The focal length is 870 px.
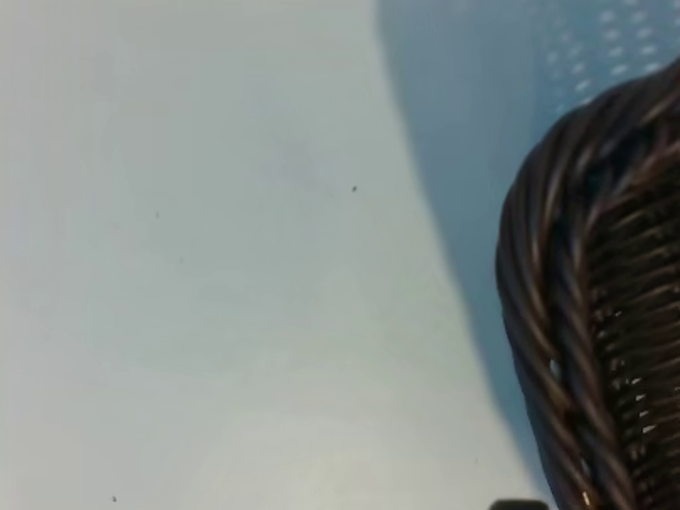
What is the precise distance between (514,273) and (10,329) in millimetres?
139

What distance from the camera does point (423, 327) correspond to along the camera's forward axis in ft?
0.78

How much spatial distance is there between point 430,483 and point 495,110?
0.11 m

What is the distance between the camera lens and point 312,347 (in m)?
0.24

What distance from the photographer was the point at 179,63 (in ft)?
0.74

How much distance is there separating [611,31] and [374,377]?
0.11m

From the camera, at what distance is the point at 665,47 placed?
22.4 cm

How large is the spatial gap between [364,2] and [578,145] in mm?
64

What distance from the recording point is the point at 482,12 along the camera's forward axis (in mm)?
218

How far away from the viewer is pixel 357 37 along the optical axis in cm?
22.1

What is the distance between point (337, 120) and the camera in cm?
22.6

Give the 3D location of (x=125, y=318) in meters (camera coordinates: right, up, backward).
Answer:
(-0.060, -0.018, -0.244)

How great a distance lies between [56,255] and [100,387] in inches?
1.57

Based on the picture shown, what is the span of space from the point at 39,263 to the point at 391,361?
100mm

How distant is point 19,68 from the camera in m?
0.23

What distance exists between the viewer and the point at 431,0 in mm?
218

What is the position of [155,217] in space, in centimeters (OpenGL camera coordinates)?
(-5.0, 1.0, -23.6)

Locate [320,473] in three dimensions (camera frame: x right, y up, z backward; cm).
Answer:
(-0.6, -6.3, -25.0)
